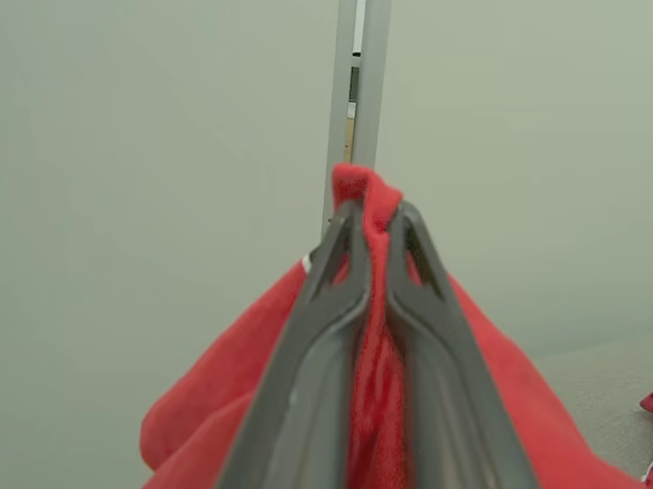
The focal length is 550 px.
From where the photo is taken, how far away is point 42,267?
0.682 meters

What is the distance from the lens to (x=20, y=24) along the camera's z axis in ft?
1.969

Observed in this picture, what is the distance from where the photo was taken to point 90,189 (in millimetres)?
684

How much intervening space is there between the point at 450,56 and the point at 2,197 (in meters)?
0.677

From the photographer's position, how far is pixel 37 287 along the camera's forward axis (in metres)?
0.686

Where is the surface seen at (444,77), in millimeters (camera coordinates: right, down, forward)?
(198, -279, 883)

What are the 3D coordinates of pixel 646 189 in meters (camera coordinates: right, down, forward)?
(0.747, -0.126, 1.219)

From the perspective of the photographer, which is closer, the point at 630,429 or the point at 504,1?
the point at 630,429

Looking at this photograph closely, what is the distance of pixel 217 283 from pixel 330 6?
43.2 cm

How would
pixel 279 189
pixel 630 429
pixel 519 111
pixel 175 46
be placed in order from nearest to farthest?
pixel 630 429 < pixel 175 46 < pixel 279 189 < pixel 519 111

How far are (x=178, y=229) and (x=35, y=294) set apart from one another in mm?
185

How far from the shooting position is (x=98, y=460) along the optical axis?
78.0 centimetres

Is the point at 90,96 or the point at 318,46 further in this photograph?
the point at 318,46

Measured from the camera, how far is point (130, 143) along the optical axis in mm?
692

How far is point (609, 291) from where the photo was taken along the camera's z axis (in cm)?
124.2

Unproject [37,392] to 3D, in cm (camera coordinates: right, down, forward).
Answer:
(-35.9, 18.3, 71.9)

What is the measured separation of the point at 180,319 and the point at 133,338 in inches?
2.53

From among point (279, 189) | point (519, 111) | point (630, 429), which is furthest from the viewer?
point (519, 111)

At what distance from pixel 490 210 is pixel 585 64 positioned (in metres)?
0.362

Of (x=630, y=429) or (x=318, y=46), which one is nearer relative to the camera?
(x=630, y=429)

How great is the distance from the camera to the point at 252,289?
0.821 meters

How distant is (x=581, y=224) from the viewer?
1139 mm

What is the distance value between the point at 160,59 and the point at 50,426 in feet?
1.608
